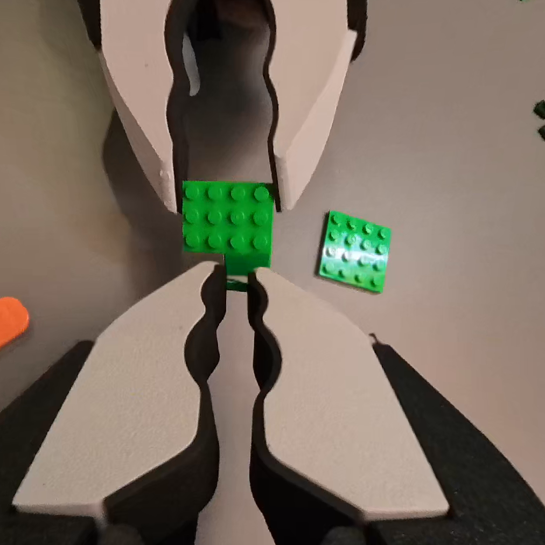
(1) When you look at this picture and think about how far things are from the camera, which would you say is nearer, point (299,209) or point (118,442)?
A. point (118,442) B. point (299,209)
Solution: A
(2) Along the viewing direction, how far away is point (133,308)?
A. 0.157 metres B. 0.243 metres C. 0.065 metres D. 0.101 metres
Solution: D
(3) Give me the depth of point (91,523).
A. 0.026 metres B. 0.057 metres
Solution: B
(4) Tell me how far into the scene point (346,516) sits, measured from the camera.
A. 0.062 metres B. 0.029 metres
Solution: A
(5) Is point (63,148) located more distant from the camera compared to point (487,524)?
A. No B. Yes
Solution: B
(6) Report the point-to-point distance between point (299,209) and point (63,148).
A. 0.106 metres B. 0.155 metres
Solution: A
(7) Estimate the distance that separates point (133,308) and point (118,442).
A. 0.039 metres B. 0.011 metres C. 0.020 metres D. 0.075 metres
Solution: A
